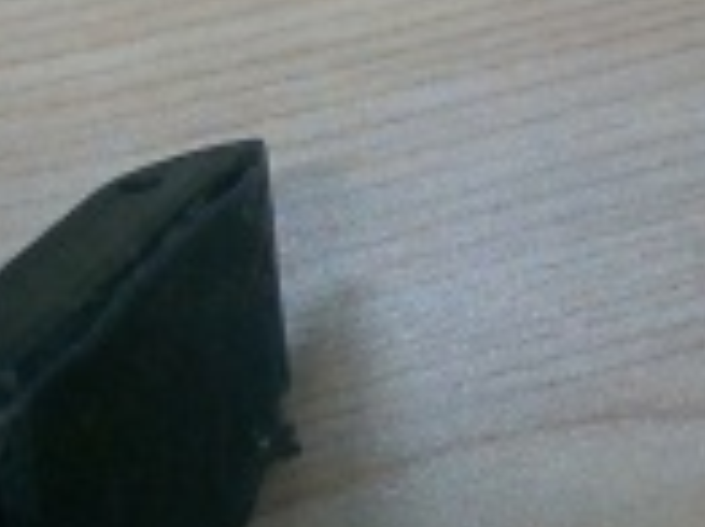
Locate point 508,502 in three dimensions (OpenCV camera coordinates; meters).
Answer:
(0.015, 0.022, 0.109)

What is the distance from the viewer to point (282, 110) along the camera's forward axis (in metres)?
0.13

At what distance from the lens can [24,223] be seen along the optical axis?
128mm

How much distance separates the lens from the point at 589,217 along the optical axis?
0.12 metres

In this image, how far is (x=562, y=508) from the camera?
107 mm

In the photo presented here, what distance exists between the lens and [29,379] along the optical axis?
68 mm

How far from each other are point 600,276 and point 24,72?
6.5 cm

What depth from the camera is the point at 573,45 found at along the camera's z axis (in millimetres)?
123

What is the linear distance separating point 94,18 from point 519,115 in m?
0.05

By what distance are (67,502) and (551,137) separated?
0.07m

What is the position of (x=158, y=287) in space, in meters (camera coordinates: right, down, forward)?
(-0.012, 0.001, 0.080)

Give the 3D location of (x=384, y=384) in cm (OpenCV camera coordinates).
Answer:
(0.4, 1.1, 11.5)

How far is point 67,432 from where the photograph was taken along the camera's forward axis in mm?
71

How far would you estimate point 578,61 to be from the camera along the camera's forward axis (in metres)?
0.12

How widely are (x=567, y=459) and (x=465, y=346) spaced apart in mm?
15

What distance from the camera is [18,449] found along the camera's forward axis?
6.7cm

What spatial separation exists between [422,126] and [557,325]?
0.03 meters
